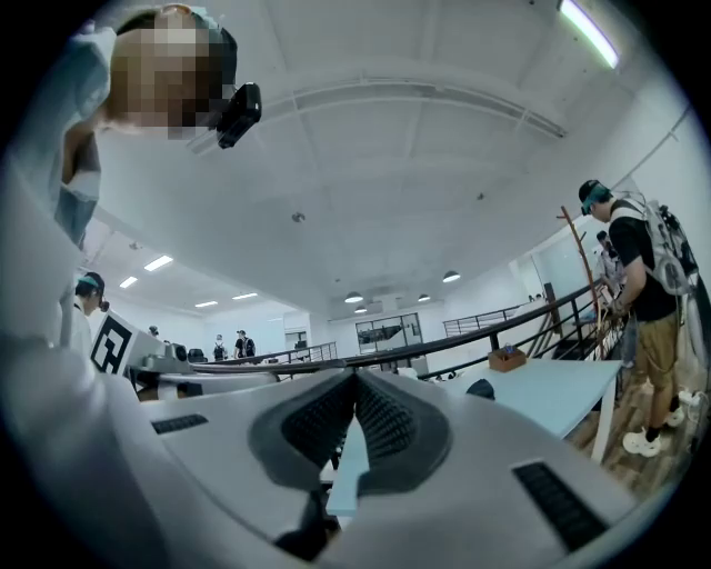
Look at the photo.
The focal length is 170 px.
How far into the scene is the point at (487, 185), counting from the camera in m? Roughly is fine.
about 2.8 m
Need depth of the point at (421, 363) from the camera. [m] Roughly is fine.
about 7.7 m
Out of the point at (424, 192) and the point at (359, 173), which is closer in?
the point at (359, 173)
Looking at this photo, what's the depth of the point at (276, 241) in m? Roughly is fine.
about 3.4 m
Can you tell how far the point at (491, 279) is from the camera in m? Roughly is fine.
about 4.7 m
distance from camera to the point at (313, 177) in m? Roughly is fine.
about 2.4 m
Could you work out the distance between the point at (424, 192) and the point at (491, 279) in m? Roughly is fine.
about 3.8 m
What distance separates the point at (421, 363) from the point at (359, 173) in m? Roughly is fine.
about 8.5 m
